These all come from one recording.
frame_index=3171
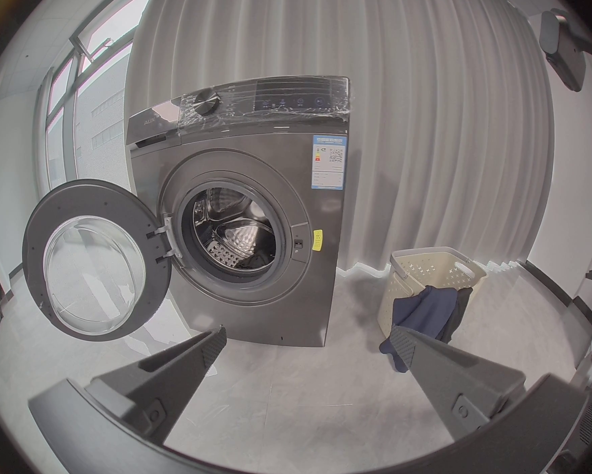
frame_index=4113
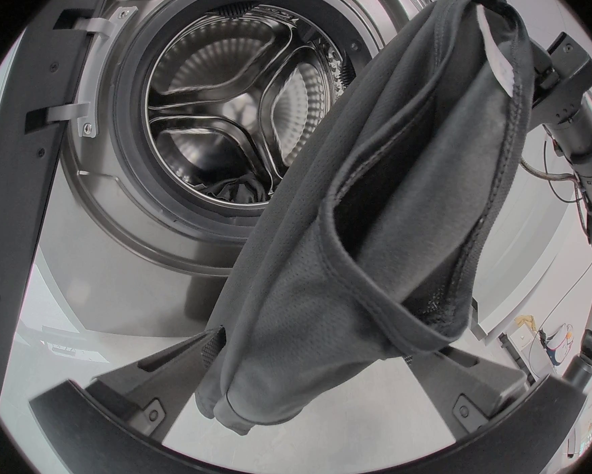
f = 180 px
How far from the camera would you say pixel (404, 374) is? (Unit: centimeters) 47.1 centimetres
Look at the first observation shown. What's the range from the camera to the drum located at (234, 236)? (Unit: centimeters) 79.1 centimetres
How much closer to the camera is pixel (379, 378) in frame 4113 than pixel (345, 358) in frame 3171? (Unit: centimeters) 13.5 centimetres
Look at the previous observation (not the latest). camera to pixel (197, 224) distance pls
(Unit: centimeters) 70.2 centimetres
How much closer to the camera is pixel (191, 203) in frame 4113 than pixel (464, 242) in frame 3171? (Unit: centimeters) 75.8 centimetres
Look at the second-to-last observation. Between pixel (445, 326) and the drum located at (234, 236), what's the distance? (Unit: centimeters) 90.3 centimetres
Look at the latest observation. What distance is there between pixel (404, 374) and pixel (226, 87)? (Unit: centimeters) 103.6 centimetres
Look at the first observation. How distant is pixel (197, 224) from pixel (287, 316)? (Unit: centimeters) 53.2 centimetres
